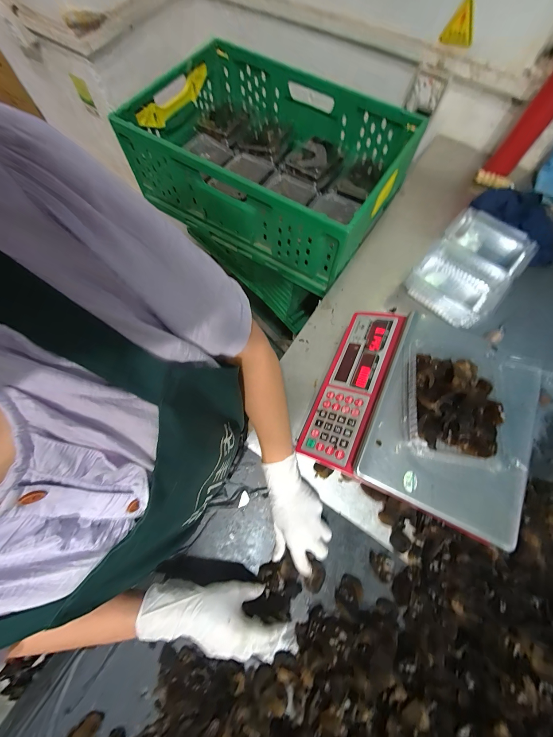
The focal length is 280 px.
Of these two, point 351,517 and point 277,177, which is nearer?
point 351,517

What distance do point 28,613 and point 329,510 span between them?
38.6 cm

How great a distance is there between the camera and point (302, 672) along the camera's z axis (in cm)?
37.3

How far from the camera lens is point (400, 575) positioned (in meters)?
0.434

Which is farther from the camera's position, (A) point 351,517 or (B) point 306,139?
(B) point 306,139

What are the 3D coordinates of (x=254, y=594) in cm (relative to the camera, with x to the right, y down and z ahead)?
(-3.2, 31.9, 39.2)

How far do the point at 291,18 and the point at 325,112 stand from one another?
1.028ft

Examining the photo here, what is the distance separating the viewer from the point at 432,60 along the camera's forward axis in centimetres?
67.7

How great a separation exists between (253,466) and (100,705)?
1.212ft

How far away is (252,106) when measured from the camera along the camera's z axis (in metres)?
0.793

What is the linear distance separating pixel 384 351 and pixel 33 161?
1.545 feet

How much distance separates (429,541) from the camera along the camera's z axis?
0.440 m

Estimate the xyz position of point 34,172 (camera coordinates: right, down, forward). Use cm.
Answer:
(-12.3, -10.0, 14.2)

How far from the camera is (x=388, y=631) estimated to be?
1.298ft

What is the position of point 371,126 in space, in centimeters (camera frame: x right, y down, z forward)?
(23.4, -59.8, 69.0)

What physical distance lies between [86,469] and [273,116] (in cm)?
98.1

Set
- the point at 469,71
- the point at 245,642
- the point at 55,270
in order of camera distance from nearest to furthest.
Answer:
the point at 55,270, the point at 245,642, the point at 469,71

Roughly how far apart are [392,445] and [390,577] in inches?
8.48

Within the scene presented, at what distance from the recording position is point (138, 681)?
1.282 ft

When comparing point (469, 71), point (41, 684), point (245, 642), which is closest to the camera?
point (245, 642)

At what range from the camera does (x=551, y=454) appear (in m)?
0.494

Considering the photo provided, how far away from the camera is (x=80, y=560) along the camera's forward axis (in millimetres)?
211
